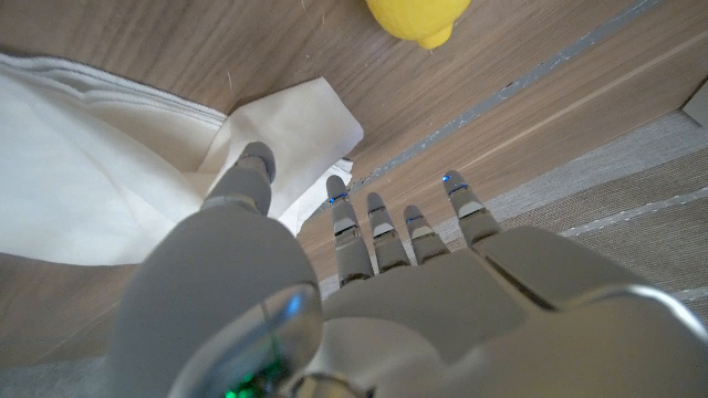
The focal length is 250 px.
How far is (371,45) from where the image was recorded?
178mm

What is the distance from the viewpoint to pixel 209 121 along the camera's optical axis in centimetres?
18.7

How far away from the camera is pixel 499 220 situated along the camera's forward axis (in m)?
0.460

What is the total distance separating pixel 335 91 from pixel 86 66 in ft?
0.502

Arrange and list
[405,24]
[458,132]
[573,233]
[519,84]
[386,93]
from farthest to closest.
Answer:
1. [573,233]
2. [458,132]
3. [519,84]
4. [386,93]
5. [405,24]

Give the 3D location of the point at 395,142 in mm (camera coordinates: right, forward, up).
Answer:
(52, 271, 64)

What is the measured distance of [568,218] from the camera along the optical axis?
1.336 ft

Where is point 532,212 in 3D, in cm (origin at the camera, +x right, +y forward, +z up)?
(32.6, 43.6, -1.2)

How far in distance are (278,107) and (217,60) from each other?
48 millimetres

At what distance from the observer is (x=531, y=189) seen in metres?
0.448

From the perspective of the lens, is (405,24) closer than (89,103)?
Yes

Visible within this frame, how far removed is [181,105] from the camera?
0.174 meters

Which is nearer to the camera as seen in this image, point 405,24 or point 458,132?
point 405,24

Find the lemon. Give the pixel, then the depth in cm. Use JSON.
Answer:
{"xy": [418, 16], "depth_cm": 12.4}

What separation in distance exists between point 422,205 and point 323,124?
0.262 metres

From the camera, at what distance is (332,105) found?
208 mm

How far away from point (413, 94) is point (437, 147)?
95mm

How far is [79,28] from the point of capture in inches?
5.12
